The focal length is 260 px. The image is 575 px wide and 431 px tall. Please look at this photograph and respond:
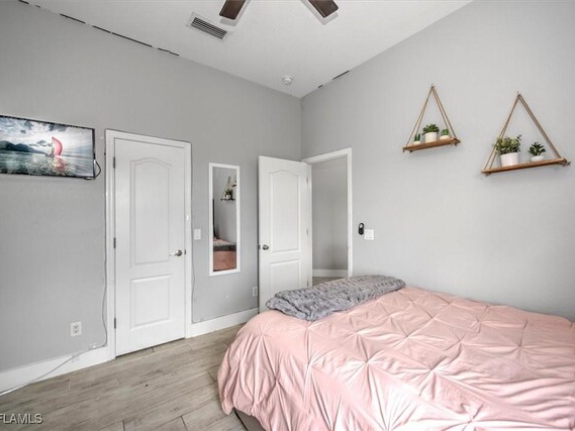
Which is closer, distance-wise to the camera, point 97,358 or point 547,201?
point 547,201

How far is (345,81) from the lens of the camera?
3.11 meters

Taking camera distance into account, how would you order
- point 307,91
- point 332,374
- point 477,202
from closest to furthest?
point 332,374
point 477,202
point 307,91

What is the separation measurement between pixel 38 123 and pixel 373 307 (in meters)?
2.94

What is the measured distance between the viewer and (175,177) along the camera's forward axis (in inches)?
110

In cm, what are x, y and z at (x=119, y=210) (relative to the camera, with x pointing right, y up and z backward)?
(-156, 5, -251)

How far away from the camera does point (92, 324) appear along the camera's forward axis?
93.5 inches

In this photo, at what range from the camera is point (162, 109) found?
2.76m

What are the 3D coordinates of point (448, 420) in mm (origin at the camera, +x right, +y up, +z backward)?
(510, -650, -815)

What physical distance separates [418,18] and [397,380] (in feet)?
8.88

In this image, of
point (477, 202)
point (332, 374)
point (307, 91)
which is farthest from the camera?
point (307, 91)

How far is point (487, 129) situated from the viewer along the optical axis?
1.95m

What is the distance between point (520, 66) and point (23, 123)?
3.73 metres

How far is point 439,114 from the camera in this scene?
88.5 inches

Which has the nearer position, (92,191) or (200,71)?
(92,191)

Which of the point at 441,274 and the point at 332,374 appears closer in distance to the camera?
the point at 332,374

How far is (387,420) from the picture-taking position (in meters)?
0.89

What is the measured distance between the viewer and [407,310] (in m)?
1.72

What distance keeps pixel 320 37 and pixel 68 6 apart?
82.7 inches

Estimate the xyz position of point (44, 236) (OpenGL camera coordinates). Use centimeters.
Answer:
(-196, -17, -220)

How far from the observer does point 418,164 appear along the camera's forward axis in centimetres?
239

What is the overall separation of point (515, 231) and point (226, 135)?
2.90 meters

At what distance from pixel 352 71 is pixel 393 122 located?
0.90m
